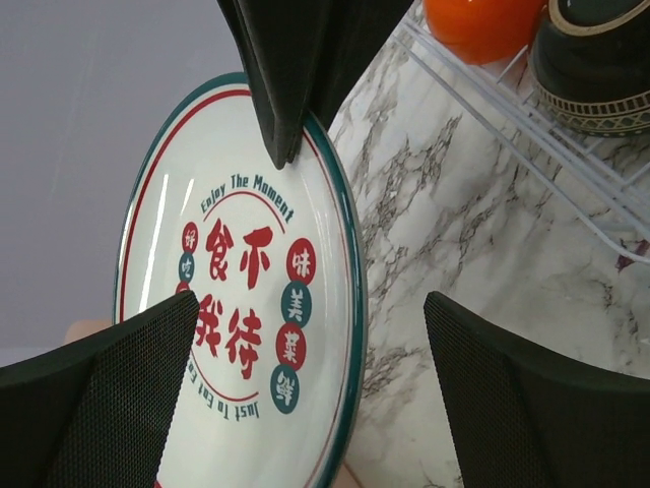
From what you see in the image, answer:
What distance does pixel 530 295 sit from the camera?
27.3 centimetres

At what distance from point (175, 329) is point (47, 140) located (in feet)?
1.732

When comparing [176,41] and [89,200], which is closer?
[176,41]

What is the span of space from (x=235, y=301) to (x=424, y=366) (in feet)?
0.675

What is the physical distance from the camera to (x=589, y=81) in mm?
196

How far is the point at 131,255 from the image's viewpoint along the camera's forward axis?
0.241m

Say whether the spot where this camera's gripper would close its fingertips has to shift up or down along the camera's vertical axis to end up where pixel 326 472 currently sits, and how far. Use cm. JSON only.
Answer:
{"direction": "down", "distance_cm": 4.7}

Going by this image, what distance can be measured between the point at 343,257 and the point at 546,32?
18.2cm

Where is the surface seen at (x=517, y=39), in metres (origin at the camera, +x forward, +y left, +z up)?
(0.269, -0.130, 0.143)

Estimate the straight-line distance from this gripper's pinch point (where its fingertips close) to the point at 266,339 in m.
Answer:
0.028

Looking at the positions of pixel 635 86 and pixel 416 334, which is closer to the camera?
pixel 635 86

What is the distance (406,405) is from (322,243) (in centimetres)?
25.3

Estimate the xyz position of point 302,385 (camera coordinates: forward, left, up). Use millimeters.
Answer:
(141, 9, -49)

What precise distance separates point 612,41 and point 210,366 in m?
0.241

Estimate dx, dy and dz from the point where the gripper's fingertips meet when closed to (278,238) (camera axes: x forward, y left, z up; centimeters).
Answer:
(0.8, 1.3, 2.3)

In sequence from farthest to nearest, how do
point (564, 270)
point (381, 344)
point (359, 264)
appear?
point (381, 344)
point (564, 270)
point (359, 264)

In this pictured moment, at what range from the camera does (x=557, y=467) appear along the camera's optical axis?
66mm

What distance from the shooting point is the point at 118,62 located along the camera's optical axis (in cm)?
50.0

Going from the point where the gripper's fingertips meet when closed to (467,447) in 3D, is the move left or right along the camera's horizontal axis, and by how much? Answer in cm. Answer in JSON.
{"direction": "right", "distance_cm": 4.3}

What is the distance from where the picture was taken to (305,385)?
5.52 inches

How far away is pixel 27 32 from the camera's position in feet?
1.464

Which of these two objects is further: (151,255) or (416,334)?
(416,334)

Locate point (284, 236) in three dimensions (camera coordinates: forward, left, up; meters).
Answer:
(0.154, 0.017, 0.005)

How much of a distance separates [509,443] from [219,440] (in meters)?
0.136

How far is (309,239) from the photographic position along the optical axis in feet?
0.460

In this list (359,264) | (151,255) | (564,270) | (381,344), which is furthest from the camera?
(381,344)

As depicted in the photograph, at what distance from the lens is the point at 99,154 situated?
1.807ft
